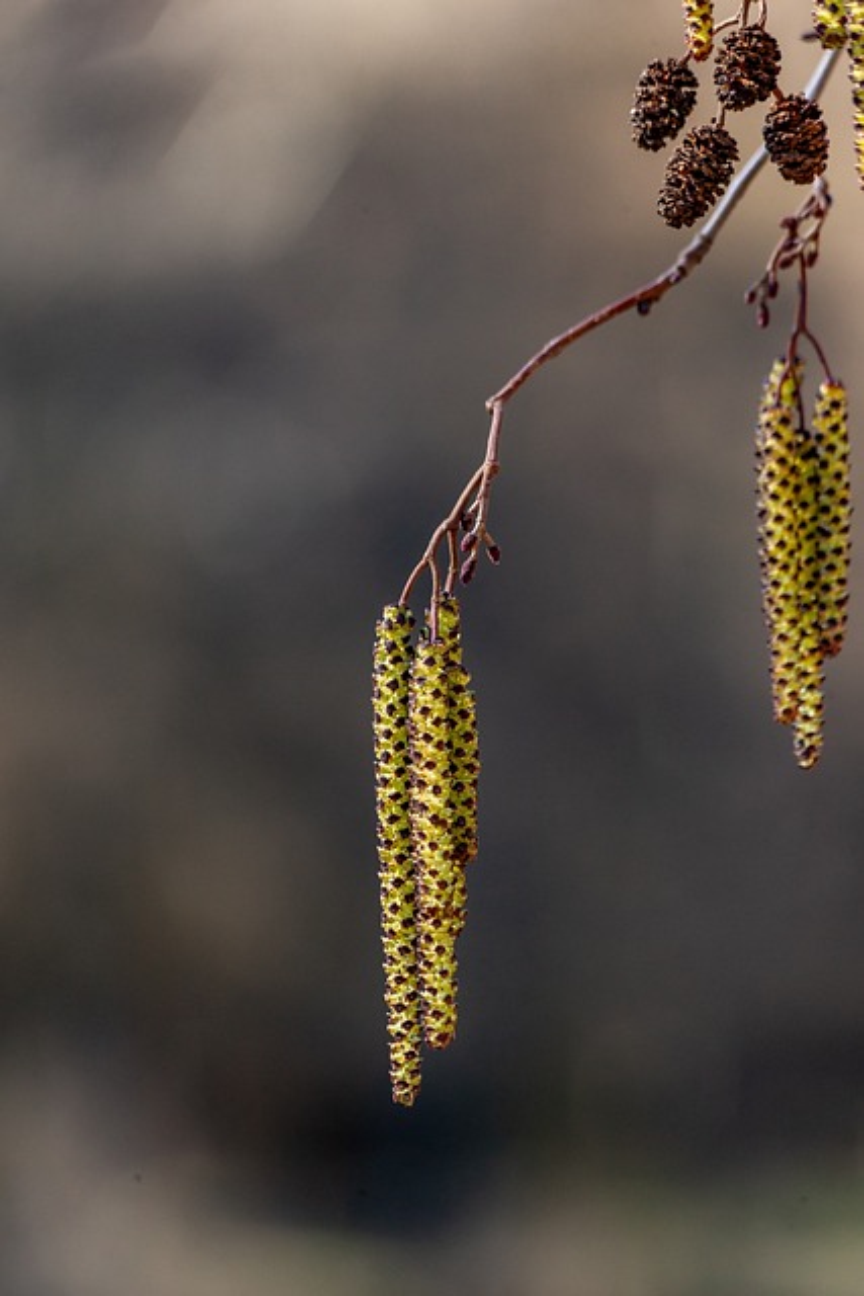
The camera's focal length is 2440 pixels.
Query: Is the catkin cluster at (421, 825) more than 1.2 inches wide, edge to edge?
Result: Nope
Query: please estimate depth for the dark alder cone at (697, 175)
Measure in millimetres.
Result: Around 368 millimetres
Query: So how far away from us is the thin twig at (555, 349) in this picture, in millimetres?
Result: Around 318 millimetres
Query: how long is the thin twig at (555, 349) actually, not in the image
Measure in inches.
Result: Around 4 inches
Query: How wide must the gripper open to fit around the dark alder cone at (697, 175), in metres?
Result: Around 0.01 metres
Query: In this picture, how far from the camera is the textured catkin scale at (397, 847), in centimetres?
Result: Around 39 centimetres
